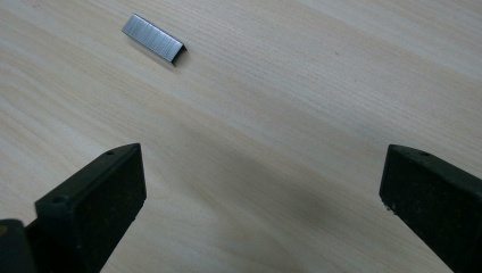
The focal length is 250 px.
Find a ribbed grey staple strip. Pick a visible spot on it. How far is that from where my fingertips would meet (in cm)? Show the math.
Where the fingertips would meet: at (260, 150), depth: about 11.2 cm
Ribbed grey staple strip: at (142, 31), depth: about 13.7 cm
Forward = object depth - fingertip depth = 13.7 - 11.2 = 2.5 cm
Right of the fingertips: about -6.3 cm
Down from the fingertips: about -6.5 cm
Total distance = sqrt(forward^2 + right^2 + down^2) = sqrt(2.5^2 + (-6.3)^2 + (-6.5)^2) = 9.4 cm
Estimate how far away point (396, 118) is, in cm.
12.6
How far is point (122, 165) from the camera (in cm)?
7.5
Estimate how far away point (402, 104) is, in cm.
12.7
